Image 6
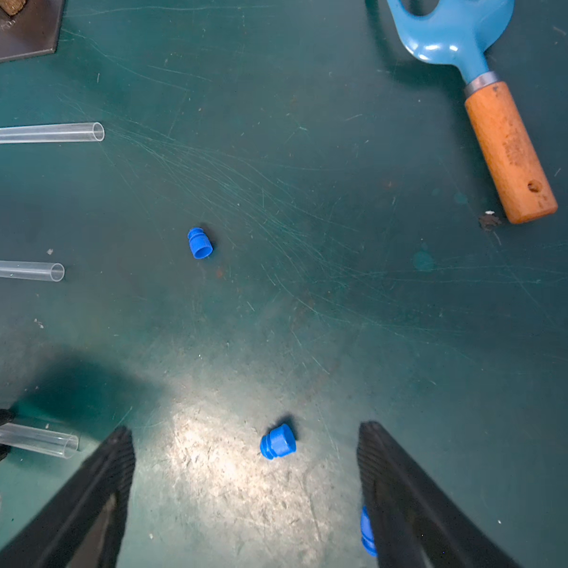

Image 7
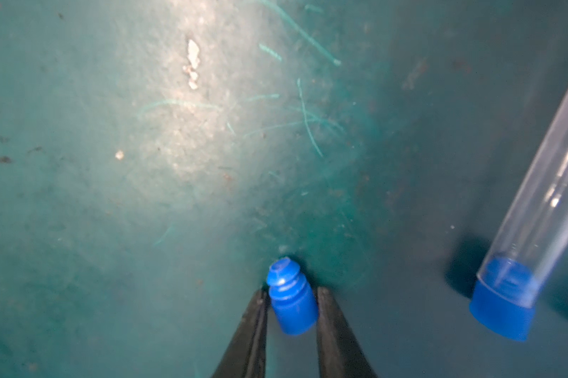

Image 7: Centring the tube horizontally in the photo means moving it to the left.
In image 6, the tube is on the left.
